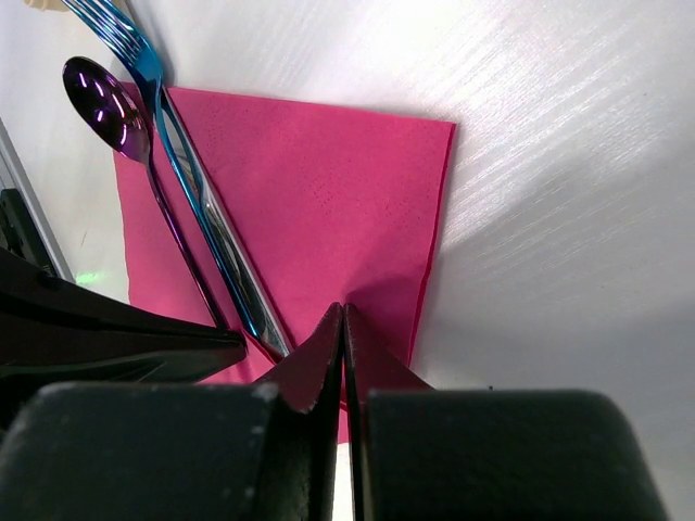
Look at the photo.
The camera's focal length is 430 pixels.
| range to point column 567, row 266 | 10.2 cm |
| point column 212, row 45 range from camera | 16.5 cm |
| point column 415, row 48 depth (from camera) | 11.3 cm |
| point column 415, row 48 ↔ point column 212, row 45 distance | 9.2 cm |
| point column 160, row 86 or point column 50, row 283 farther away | point column 160, row 86 |
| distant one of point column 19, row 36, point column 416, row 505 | point column 19, row 36 |
